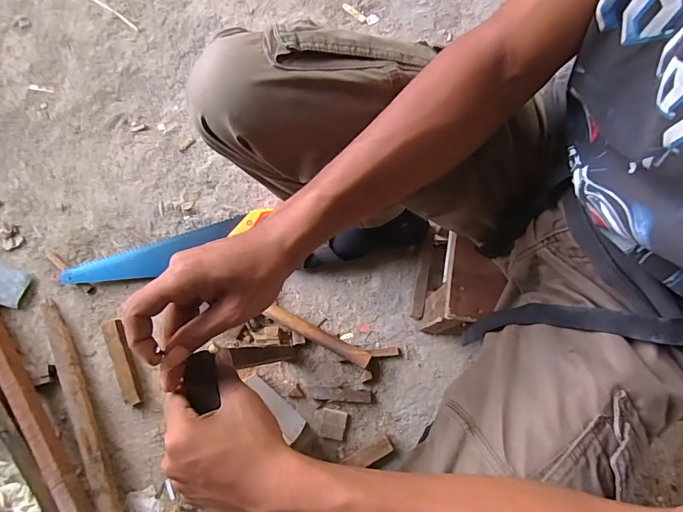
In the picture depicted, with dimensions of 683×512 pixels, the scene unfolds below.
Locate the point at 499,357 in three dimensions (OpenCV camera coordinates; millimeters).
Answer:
(161, 104, 429)

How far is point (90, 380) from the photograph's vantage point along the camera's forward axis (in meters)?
0.750

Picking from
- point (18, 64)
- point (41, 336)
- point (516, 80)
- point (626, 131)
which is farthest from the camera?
point (18, 64)

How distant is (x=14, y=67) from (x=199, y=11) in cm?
40.1

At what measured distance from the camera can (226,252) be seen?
1.013 ft

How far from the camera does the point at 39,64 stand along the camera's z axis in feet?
2.888

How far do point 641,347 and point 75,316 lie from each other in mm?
857

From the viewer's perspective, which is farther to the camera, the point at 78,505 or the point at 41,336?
the point at 41,336

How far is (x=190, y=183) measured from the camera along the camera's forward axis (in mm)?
833

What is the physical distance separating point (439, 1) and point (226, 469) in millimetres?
952

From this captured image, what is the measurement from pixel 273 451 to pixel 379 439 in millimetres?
450

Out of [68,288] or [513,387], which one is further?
[68,288]

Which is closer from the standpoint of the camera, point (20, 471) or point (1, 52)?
point (20, 471)

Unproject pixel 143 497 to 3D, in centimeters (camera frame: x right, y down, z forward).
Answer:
(-33.2, 40.5, 70.4)

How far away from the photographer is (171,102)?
867mm

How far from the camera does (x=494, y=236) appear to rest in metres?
0.487

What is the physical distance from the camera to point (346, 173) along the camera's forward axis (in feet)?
1.091

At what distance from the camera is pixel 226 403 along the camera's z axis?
0.324 metres

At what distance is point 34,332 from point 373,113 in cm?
75.9

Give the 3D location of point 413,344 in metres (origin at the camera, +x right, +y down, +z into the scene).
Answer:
(0.129, 0.157, 0.748)

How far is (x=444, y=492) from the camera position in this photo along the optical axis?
0.919 feet

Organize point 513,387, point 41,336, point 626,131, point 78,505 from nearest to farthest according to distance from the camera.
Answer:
1. point 626,131
2. point 513,387
3. point 78,505
4. point 41,336

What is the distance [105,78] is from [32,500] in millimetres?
787
